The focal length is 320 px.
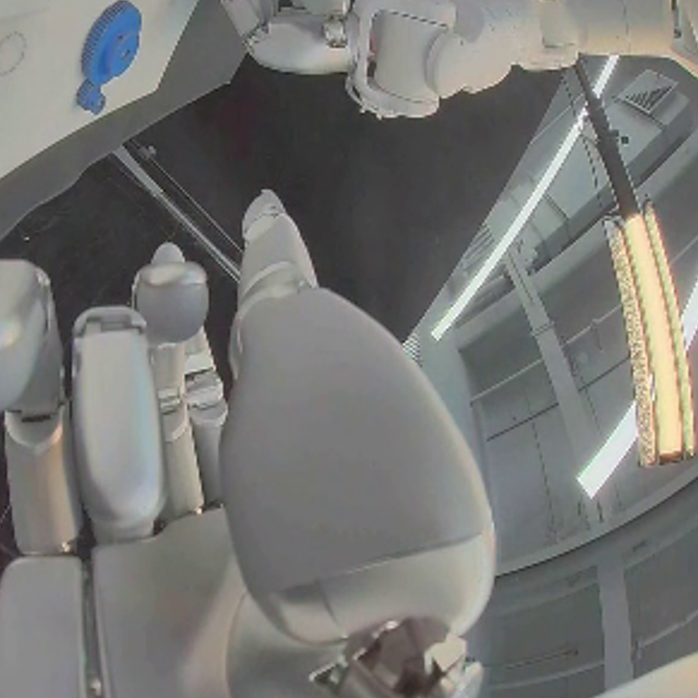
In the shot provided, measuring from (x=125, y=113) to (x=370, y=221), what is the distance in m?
1.046

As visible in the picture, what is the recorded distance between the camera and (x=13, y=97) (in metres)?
0.098

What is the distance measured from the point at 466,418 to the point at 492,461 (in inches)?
16.16

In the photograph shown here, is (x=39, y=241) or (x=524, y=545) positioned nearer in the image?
(x=39, y=241)

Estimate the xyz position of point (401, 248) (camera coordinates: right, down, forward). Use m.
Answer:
(0.229, -0.331, 1.342)

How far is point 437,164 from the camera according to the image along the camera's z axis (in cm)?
123.0

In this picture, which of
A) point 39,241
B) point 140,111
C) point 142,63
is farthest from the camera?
point 39,241

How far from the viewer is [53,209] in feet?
1.626

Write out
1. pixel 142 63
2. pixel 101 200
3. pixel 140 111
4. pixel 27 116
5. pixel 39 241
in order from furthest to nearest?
1. pixel 101 200
2. pixel 39 241
3. pixel 140 111
4. pixel 142 63
5. pixel 27 116

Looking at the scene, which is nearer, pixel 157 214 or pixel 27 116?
pixel 27 116

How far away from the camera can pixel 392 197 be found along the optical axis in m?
1.233

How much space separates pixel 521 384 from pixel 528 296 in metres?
0.662

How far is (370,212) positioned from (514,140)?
767mm

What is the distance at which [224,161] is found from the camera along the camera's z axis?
97.0cm

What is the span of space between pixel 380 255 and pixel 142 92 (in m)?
1.111

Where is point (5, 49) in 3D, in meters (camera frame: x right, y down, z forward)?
(-0.174, -0.131, 0.072)

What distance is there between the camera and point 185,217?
2.791ft

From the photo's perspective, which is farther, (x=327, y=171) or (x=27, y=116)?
(x=327, y=171)

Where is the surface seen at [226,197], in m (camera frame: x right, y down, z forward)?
(-0.409, -0.421, 1.003)

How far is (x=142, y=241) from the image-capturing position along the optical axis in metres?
0.735

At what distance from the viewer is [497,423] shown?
9.505 feet

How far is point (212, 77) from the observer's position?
0.513 meters

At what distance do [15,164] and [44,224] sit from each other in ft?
1.825
